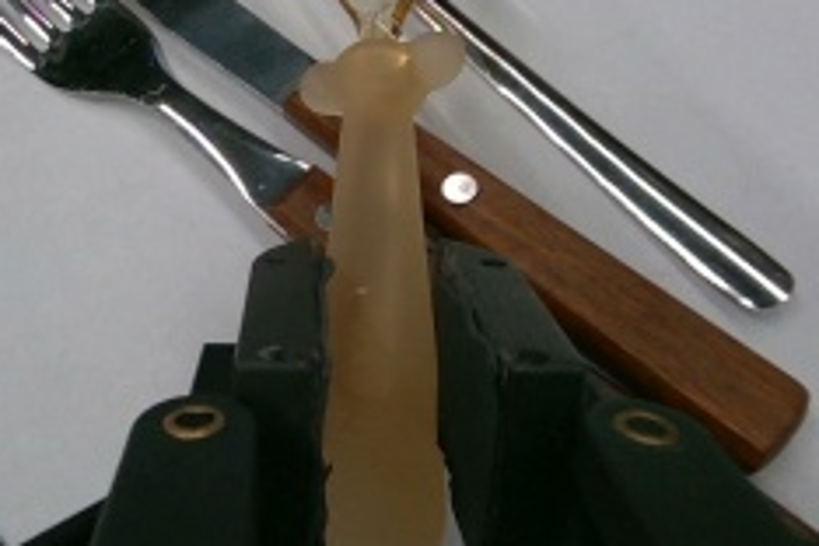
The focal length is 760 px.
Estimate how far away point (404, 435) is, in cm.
7.8
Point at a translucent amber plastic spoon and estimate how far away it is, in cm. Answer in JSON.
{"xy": [379, 68], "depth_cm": 9.7}
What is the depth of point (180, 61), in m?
0.155
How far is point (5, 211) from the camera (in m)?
0.146
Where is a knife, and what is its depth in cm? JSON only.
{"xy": [652, 341], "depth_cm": 11.6}
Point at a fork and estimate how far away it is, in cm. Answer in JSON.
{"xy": [68, 26], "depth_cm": 15.8}
